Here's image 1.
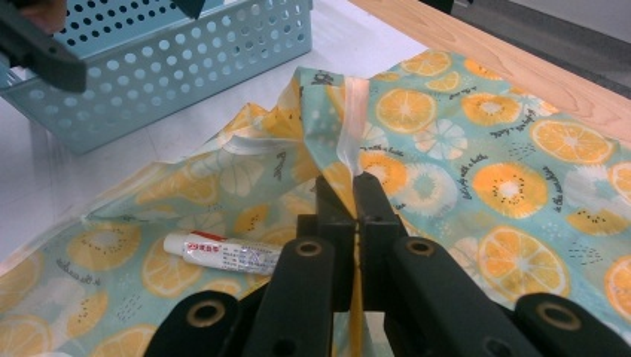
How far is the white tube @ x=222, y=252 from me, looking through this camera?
about 20.6cm
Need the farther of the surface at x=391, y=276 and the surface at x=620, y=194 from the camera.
the surface at x=620, y=194
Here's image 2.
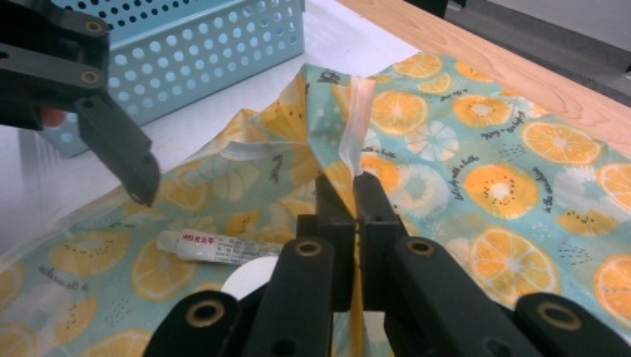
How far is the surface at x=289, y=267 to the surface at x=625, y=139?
about 35.0cm
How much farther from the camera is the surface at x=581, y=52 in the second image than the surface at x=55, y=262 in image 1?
105.7cm
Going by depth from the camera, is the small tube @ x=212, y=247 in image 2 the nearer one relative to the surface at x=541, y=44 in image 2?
yes
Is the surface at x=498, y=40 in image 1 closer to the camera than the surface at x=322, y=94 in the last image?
no
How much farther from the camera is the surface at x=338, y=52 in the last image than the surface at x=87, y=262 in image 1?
13.2cm
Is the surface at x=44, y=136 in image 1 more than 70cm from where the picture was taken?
no
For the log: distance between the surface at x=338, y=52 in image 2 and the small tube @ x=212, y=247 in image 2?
about 26.0cm
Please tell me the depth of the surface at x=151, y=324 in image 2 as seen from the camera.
about 20.0cm
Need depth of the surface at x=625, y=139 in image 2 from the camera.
about 27.7cm
